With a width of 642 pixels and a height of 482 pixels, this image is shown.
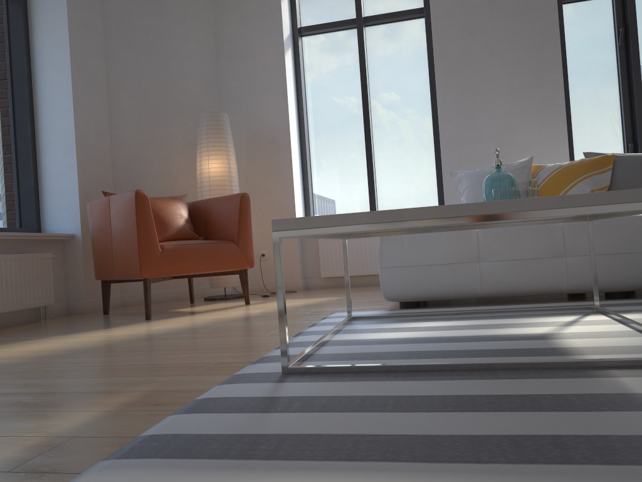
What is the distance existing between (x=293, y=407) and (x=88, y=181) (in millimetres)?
3598

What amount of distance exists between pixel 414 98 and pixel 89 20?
9.35 feet

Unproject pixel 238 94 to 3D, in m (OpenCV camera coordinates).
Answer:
(-0.75, -1.34, 5.08)

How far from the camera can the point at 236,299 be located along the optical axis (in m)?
4.47

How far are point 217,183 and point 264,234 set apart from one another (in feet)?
2.41

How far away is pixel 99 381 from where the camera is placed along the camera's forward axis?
1.68 m

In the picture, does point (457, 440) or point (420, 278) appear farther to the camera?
point (420, 278)

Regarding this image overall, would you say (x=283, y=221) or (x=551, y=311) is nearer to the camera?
(x=283, y=221)

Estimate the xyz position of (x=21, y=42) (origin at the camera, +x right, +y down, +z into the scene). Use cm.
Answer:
(-225, -149, 418)

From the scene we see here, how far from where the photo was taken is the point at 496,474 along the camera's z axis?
2.60 feet

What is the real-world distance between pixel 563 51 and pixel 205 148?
3212mm

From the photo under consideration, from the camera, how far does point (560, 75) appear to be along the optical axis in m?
4.48

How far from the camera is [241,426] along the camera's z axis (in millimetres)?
1104

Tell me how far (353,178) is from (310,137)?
0.59m

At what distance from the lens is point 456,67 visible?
4661 millimetres

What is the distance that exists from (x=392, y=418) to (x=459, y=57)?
4.16 metres

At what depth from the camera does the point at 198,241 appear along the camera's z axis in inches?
145

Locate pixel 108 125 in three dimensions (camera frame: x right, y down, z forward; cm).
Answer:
(-175, -95, 458)

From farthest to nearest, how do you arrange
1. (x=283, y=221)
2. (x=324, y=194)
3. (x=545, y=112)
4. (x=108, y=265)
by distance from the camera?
(x=324, y=194), (x=545, y=112), (x=108, y=265), (x=283, y=221)

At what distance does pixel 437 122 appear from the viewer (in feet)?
16.5

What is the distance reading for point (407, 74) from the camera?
5.21 metres

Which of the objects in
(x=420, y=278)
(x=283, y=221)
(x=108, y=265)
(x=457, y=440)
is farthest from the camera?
(x=108, y=265)

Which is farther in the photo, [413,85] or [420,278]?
[413,85]
